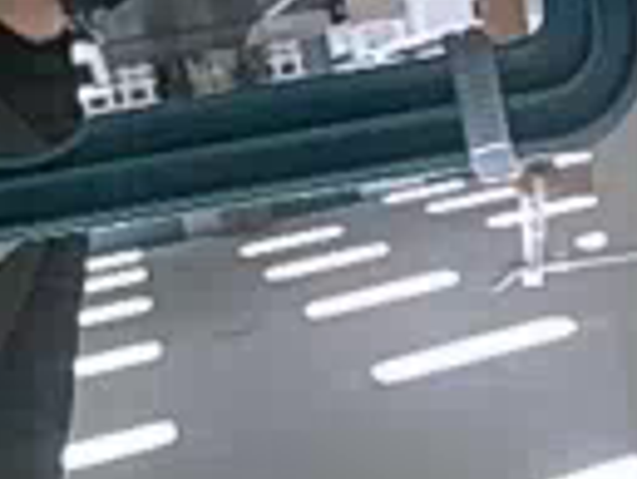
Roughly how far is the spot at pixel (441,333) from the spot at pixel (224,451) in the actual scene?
They're about 80.6 cm apart.
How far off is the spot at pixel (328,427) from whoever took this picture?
About 327.7 cm from the camera.
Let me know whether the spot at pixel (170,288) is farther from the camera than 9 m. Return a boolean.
False
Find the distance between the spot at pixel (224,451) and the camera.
Roughly 324.0 cm.
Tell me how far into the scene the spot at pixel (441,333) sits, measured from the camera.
Estimated at 354.0 cm.
